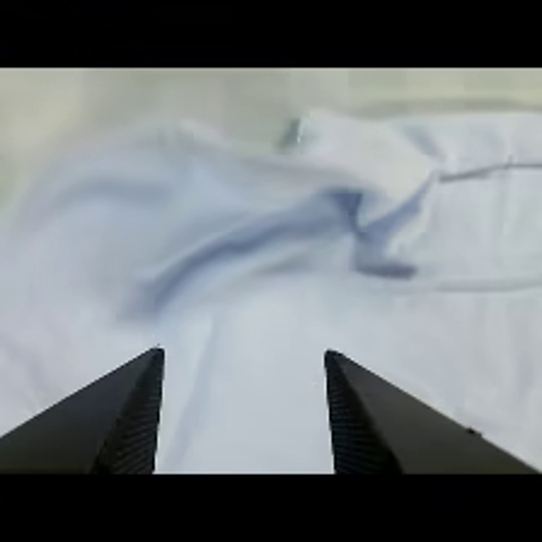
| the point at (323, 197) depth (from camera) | 344 millimeters |
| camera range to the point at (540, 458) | 406 millimeters |
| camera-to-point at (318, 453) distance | 363 millimeters |
